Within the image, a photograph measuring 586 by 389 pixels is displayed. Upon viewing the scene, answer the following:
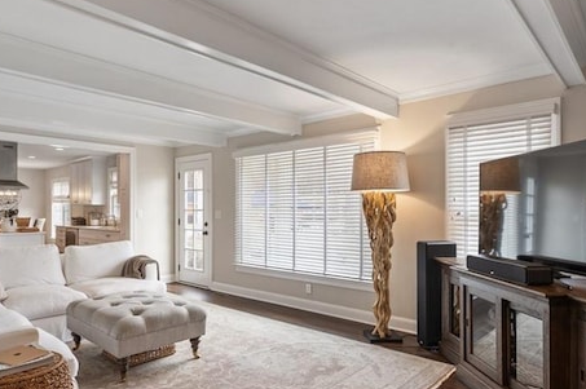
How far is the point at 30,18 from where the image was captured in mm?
2458

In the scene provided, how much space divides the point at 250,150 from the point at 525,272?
4006mm

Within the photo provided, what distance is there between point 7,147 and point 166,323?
5.73 metres

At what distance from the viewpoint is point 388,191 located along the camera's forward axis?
3.85 m

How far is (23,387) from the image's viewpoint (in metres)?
1.55

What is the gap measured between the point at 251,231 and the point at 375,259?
7.41 ft

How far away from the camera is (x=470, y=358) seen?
288 centimetres

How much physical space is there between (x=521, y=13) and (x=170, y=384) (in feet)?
10.3

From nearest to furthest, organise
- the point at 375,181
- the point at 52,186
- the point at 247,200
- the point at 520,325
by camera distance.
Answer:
the point at 520,325
the point at 375,181
the point at 247,200
the point at 52,186

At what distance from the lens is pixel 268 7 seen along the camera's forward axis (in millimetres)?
2407

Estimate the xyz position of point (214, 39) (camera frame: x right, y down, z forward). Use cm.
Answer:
(-49, -94, 243)

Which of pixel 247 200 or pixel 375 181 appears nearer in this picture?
pixel 375 181

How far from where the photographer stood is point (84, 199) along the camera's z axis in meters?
8.01

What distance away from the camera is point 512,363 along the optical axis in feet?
8.10

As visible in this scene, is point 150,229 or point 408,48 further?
point 150,229

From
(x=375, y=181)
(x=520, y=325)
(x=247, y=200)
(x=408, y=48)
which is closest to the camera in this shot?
(x=520, y=325)

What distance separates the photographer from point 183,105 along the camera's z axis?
3.91 m

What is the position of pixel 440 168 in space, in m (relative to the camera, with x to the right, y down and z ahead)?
(1.44, -0.24, 3.97)

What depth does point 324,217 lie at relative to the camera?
4.85m

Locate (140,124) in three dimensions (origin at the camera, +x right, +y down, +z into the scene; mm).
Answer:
(-2092, -946, 5313)

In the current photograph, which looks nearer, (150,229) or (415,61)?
(415,61)

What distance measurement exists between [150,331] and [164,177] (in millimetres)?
4317

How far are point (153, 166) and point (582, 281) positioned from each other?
19.3ft
